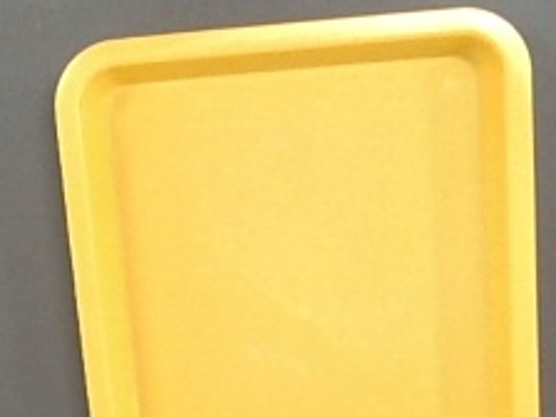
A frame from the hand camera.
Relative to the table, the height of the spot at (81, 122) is 1.2 inches.
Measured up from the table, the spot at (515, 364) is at 0.8 inches.
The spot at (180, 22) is 0.0 inches above the table.
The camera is 22.8 inches above the table.
